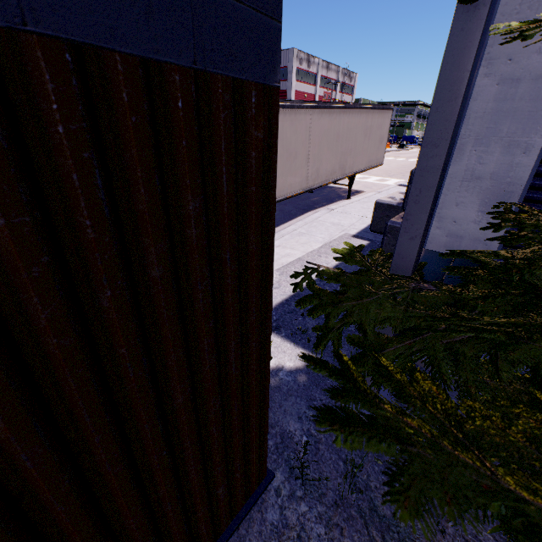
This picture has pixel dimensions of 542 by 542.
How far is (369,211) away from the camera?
10438mm

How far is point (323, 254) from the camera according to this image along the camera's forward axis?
22.7 ft

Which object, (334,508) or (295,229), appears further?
(295,229)

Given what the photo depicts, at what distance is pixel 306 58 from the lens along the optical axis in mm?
47094

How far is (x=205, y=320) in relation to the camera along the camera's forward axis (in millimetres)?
1222

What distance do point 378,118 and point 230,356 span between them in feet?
48.2

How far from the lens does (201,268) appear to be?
111 cm

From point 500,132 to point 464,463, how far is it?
14.8 ft

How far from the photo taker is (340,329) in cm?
202

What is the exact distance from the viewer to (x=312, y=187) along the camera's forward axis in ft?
33.3

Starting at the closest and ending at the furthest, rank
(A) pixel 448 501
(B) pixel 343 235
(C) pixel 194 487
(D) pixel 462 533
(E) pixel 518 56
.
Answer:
1. (A) pixel 448 501
2. (C) pixel 194 487
3. (D) pixel 462 533
4. (E) pixel 518 56
5. (B) pixel 343 235

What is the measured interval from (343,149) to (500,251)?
10019 mm

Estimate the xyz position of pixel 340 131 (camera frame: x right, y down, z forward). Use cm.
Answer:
(267, -539, 1048)

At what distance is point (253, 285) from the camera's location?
1.42 meters

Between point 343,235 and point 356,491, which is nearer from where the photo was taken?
point 356,491

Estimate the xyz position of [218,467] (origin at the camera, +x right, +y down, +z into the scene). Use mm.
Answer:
(-338, 1258, 1731)

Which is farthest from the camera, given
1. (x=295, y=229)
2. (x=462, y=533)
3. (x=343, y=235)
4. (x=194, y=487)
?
(x=295, y=229)

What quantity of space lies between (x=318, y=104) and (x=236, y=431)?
992 centimetres

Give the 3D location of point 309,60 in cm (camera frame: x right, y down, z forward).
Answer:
(679, -3711, 4778)

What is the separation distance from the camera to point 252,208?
124cm

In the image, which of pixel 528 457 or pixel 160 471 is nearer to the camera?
pixel 528 457

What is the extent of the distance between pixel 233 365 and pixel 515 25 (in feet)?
11.2

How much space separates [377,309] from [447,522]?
187 centimetres
